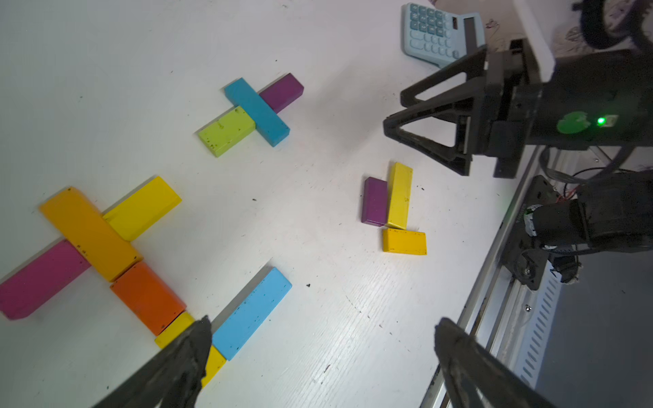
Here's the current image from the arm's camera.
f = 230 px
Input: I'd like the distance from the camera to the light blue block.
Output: ~9.2in
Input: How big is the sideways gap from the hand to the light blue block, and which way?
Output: 2.9in to the left
